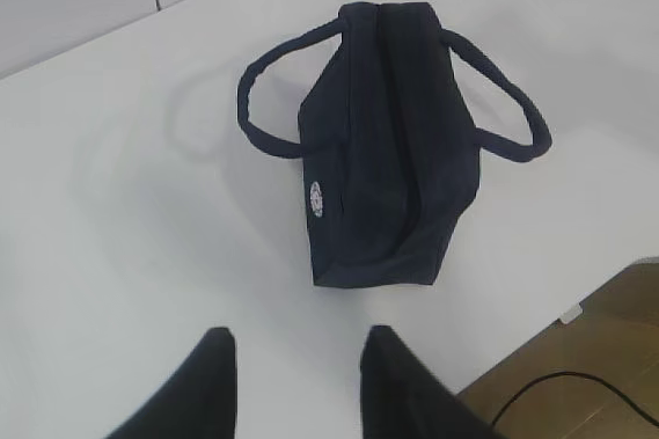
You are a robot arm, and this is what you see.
To center the gripper on the bag at pixel (393, 143), go left or right?
Right.

How far laterally do the gripper fingers have to travel to be aligned with the white round logo in m? No need to be exact.
Right by 0.02 m.

The bag at pixel (393, 143): still ahead of the fingertips after they advance 0.2 m in the direction they face? True or false?
True.

The white round logo: still ahead of the fingertips after they advance 0.69 m in the direction they face? True or false?
False.

